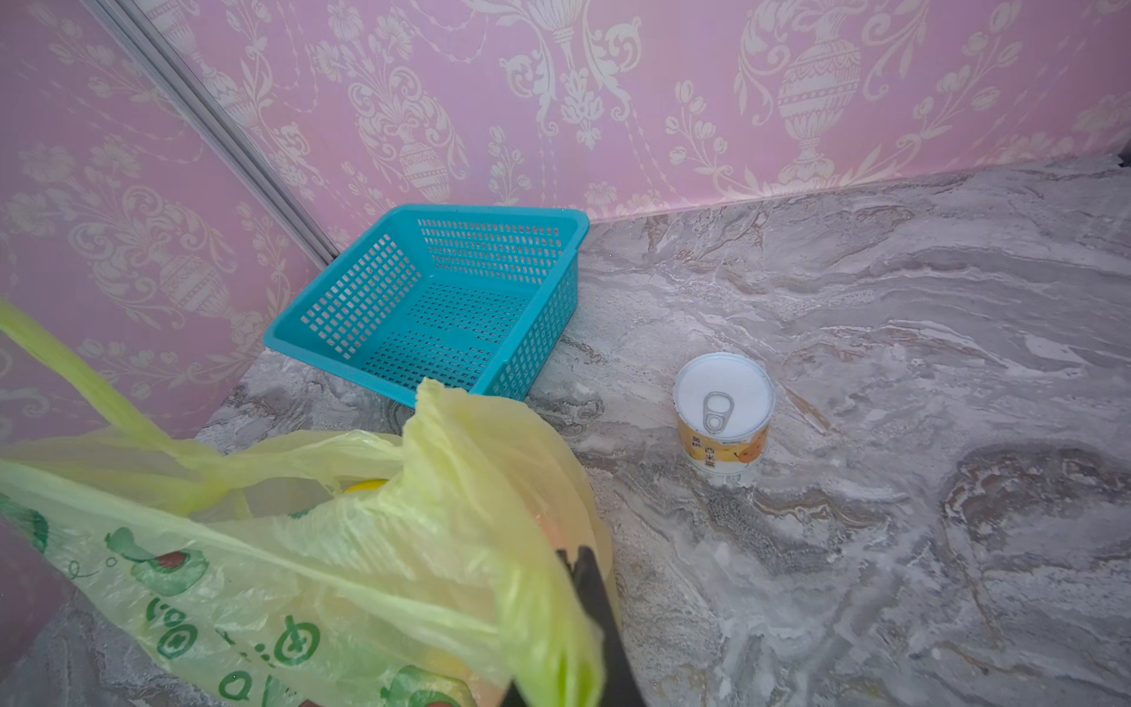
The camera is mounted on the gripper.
Input: gripper aperture needed for the small can?
Output: 7.0 centimetres.
Input: Determine the distance from the teal perforated basket seen at (x=445, y=300) to the small can seen at (x=724, y=396).
Output: 42.9 centimetres.
